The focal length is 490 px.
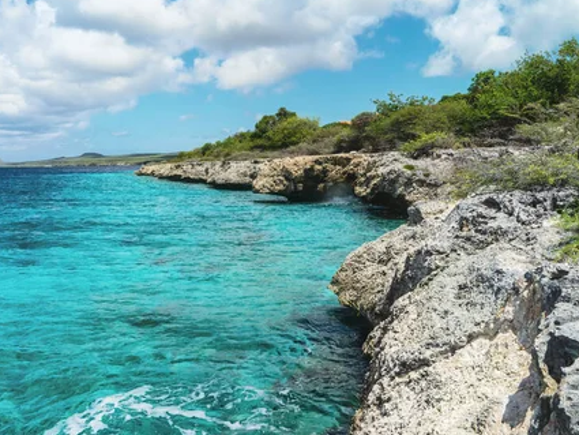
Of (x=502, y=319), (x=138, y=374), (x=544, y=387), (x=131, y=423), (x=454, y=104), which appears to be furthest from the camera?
(x=454, y=104)

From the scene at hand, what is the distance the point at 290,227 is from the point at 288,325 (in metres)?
11.8

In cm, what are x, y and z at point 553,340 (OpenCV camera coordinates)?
(172, 80, 341)

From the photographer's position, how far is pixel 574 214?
672 cm

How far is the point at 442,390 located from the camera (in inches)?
167

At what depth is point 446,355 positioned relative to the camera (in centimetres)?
478

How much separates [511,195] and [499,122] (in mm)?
29779

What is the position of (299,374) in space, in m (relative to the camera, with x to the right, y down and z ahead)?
(0.12, 2.16, 6.92)

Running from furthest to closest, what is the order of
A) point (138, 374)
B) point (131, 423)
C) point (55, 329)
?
point (55, 329)
point (138, 374)
point (131, 423)

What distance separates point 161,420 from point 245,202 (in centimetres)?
2592

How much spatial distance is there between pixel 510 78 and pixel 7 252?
32161 mm

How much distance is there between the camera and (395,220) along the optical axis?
73.1 ft

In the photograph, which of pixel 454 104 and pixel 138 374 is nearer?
pixel 138 374

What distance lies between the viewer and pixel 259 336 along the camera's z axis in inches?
327

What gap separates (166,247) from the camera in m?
16.5

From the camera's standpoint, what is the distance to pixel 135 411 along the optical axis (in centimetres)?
589

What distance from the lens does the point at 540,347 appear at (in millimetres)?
3536

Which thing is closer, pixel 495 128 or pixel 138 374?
pixel 138 374

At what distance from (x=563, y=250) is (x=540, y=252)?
0.87 feet

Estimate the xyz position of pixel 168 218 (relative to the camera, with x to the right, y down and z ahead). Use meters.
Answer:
(-6.06, 0.07, 24.08)

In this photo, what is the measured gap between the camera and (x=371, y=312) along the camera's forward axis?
8.14 meters

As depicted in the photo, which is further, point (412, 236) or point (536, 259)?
point (412, 236)

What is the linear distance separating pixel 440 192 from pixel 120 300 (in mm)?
14394
